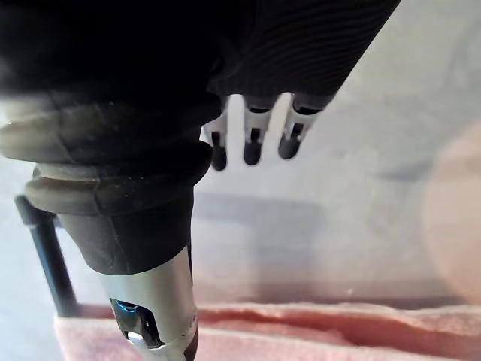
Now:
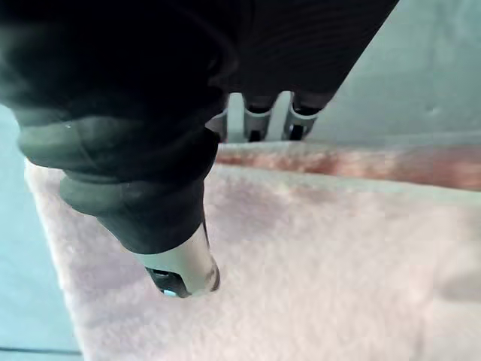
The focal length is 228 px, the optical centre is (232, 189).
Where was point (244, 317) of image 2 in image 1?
out of view
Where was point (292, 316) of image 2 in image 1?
out of view
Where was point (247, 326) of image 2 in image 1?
out of view
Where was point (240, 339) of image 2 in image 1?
out of view
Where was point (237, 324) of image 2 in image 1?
out of view
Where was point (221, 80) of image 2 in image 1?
on the gripper
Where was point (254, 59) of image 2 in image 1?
on the gripper
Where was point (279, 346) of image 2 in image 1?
out of view
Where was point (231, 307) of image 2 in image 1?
out of view
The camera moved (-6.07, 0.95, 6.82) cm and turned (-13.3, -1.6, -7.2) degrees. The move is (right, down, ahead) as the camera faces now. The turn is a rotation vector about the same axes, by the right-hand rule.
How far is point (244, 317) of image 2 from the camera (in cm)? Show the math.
In image 1: out of view, so can't triangulate
Estimated depth ≈ 17.6 cm
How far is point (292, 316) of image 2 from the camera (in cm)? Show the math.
In image 1: out of view, so can't triangulate
Estimated depth ≈ 17.5 cm
